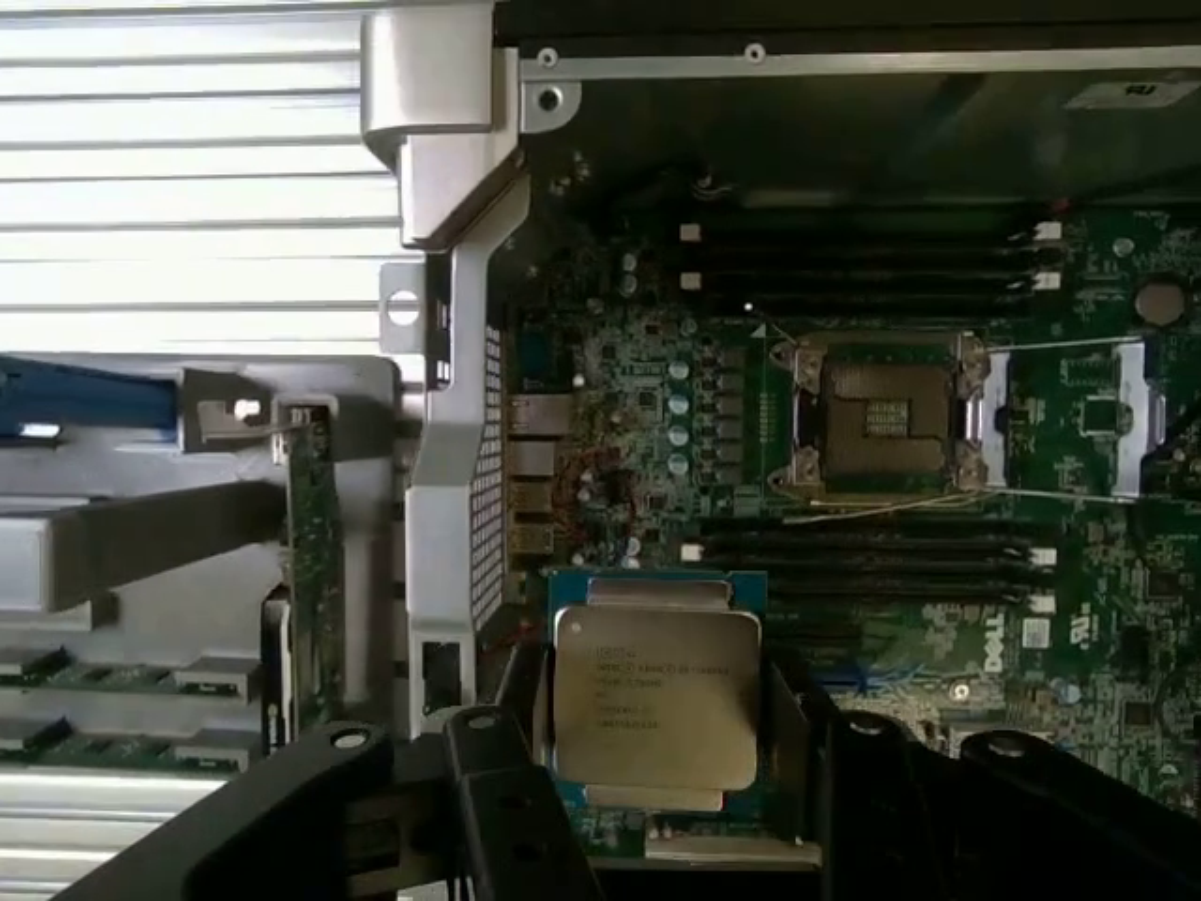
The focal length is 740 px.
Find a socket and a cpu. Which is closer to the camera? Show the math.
Socket: at (882, 419), depth ≈ 32.2 cm
Cpu: at (657, 697), depth ≈ 14.1 cm
Depths: 14.1 < 32.2
Answer: cpu
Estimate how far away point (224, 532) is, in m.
0.325
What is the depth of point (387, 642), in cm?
36.1
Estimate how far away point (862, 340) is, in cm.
32.3
